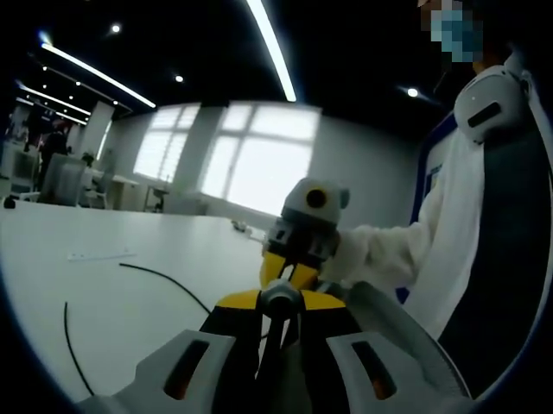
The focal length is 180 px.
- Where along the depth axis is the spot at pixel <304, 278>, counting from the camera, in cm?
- about 16.8 centimetres
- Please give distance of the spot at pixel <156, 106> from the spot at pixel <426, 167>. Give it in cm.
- about 509.3 centimetres
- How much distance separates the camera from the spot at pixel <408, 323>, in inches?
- about 6.1 inches
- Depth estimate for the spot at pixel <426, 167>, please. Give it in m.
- about 1.798 metres
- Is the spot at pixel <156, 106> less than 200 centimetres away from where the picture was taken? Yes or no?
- no
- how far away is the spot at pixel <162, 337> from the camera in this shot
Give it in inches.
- about 9.3 inches
